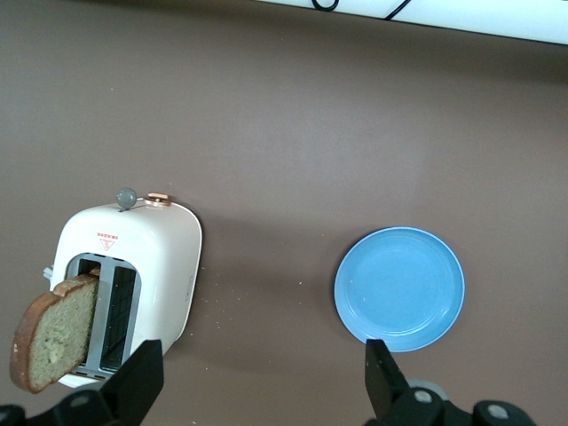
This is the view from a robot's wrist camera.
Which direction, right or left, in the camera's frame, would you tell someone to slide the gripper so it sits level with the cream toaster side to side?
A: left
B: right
A

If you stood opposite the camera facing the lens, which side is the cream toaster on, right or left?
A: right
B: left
A

